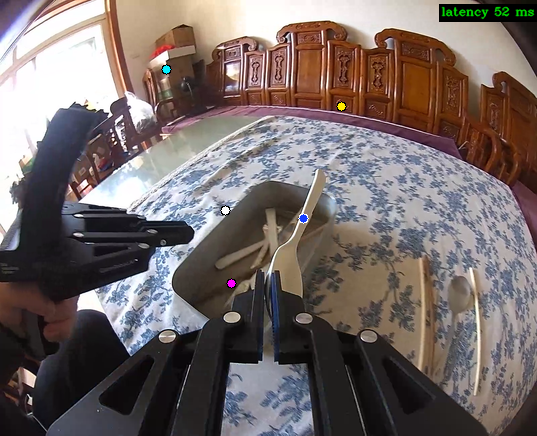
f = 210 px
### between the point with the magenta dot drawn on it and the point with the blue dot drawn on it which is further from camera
The point with the magenta dot drawn on it

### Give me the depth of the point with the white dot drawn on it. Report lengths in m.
Approx. 0.36 m

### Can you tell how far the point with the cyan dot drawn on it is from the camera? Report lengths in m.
Approx. 1.30 m

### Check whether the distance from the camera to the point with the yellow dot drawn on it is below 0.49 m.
No

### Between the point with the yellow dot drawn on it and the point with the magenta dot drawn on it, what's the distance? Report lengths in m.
Approx. 1.30 m

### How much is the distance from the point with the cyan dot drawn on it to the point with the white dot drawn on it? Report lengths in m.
Approx. 1.87 m

